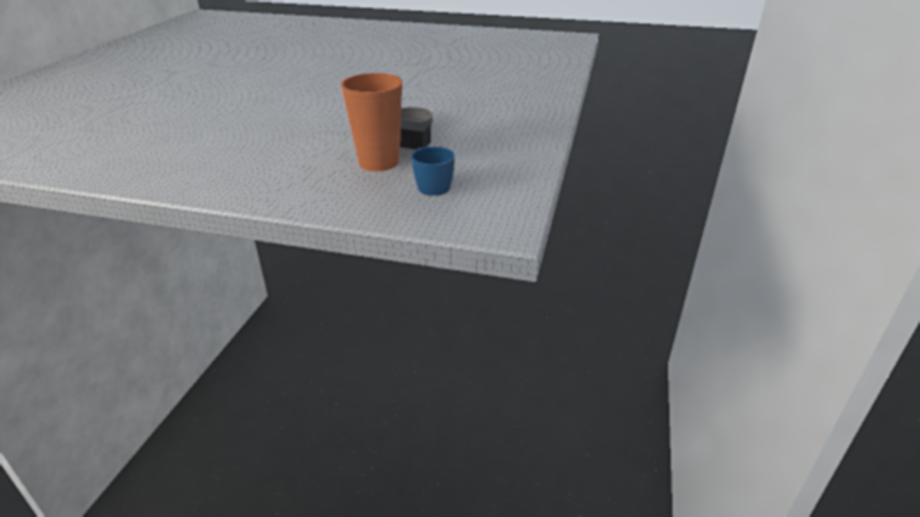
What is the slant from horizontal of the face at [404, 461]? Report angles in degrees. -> about 0°
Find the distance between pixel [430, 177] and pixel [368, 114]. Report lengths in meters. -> about 0.102 metres
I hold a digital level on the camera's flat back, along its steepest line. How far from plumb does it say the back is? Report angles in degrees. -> about 35°
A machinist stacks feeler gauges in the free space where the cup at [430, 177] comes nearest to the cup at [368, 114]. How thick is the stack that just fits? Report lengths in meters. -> about 0.043 metres
